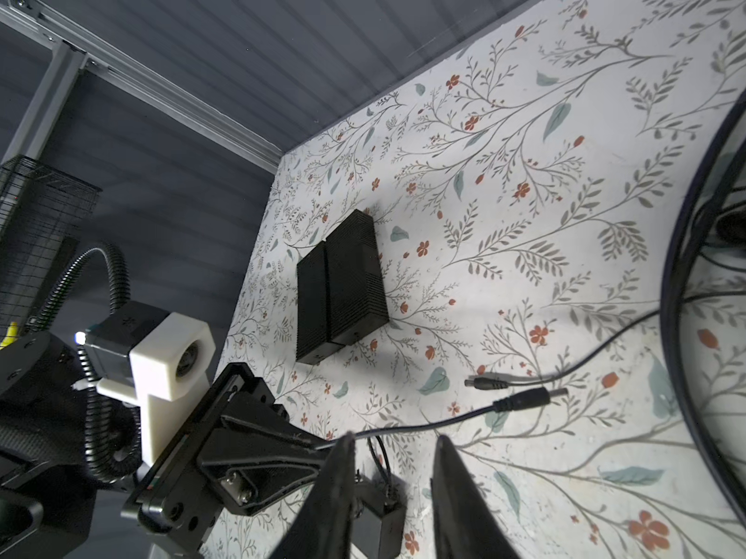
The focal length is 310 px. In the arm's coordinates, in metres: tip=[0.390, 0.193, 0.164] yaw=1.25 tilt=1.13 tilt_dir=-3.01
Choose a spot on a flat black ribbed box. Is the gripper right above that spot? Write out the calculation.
Flat black ribbed box: at (345, 285)
Going straight down, the gripper lands at: (559, 448)
Offset right in the picture ≈ -0.188 m
Offset up in the picture ≈ 0.158 m
Picture right, in the arm's axes = (cos(yaw), sin(yaw)) = (cos(1.25), sin(1.25)) = (0.315, 0.949)
Picture up, in the arm's axes = (-sin(yaw), cos(yaw)) = (-0.949, 0.315)
Move = offset right × picture right + offset up × picture up = -0.188 × (0.315, 0.949) + 0.158 × (-0.949, 0.315) = (-0.209, -0.129) m
New position = tip + move = (0.390, 0.193) + (-0.209, -0.129) = (0.181, 0.064) m
Length of the move = √((-0.209)² + (-0.129)²) = 0.246 m
Lined up (within 0.02 m)? 0.246 ≥ 0.02, so no
